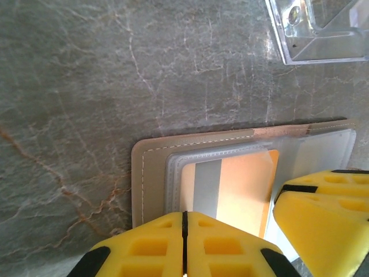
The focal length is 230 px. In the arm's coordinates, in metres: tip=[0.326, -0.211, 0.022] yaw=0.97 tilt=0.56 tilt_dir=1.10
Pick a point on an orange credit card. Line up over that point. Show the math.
Orange credit card: pixel (242, 184)
Spot straight below the gripper: (178, 215)
Offset right in the picture ≈ 0.035 m
Offset up in the picture ≈ 0.004 m
Picture right, in the arm's axes = (cos(yaw), sin(yaw)) = (cos(0.97), sin(0.97)) = (0.565, 0.825)
Picture up, in the arm's axes = (-sin(yaw), cos(yaw)) = (-0.825, 0.565)
Move = offset right × picture right + offset up × picture up = 0.035 × (0.565, 0.825) + 0.004 × (-0.825, 0.565) = (0.016, 0.031) m
New position = tip + move = (0.326, -0.211) + (0.016, 0.031) = (0.342, -0.180) m
Length of the move = √(0.016² + 0.031²) = 0.035 m
Lined up to begin with (within 0.02 m)? 0.035 ≥ 0.02, so no
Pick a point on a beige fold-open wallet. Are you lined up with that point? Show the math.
Beige fold-open wallet: pixel (150, 173)
Spot straight below the gripper: (178, 215)
Offset right in the picture ≈ -0.009 m
Offset up in the picture ≈ 0.023 m
Picture right, in the arm's axes = (cos(yaw), sin(yaw)) = (cos(0.97), sin(0.97)) = (0.565, 0.825)
Picture up, in the arm's axes = (-sin(yaw), cos(yaw)) = (-0.825, 0.565)
Move = offset right × picture right + offset up × picture up = -0.009 × (0.565, 0.825) + 0.023 × (-0.825, 0.565) = (-0.024, 0.006) m
New position = tip + move = (0.326, -0.211) + (-0.024, 0.006) = (0.302, -0.205) m
Length of the move = √((-0.024)² + 0.006²) = 0.025 m
Lined up (within 0.02 m)? 0.025 ≥ 0.02, so no
